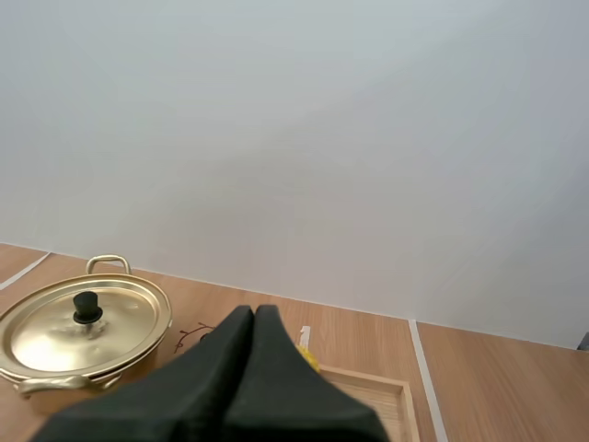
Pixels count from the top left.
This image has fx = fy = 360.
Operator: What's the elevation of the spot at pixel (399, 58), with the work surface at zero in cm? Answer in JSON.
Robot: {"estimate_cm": 36.7}
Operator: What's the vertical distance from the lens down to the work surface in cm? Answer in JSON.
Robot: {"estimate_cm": 35.4}
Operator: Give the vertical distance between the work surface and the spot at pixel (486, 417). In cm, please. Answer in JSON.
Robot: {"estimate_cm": 0.0}
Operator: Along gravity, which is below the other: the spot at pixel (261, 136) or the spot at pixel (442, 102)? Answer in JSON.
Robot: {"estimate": "spot at pixel (261, 136)"}
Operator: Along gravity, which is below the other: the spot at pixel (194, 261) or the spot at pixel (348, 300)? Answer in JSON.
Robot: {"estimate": "spot at pixel (348, 300)"}
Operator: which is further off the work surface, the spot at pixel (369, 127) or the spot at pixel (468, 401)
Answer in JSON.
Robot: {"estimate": "spot at pixel (369, 127)"}
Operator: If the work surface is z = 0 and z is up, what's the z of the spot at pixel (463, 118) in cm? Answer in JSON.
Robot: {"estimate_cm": 31.2}
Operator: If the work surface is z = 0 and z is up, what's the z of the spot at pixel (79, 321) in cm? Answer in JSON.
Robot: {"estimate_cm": 8.0}
